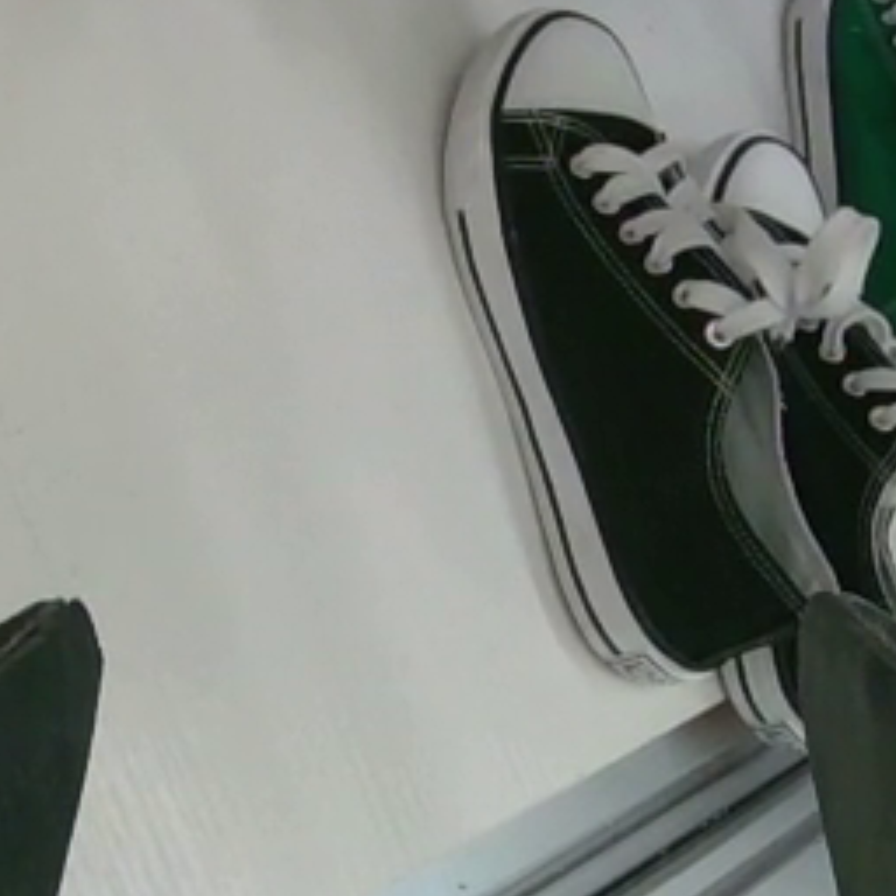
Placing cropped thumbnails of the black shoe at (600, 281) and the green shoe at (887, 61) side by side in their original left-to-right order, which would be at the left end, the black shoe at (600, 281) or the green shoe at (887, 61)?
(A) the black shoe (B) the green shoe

A

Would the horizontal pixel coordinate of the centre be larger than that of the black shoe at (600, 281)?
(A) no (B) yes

A

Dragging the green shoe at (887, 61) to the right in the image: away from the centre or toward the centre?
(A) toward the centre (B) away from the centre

B

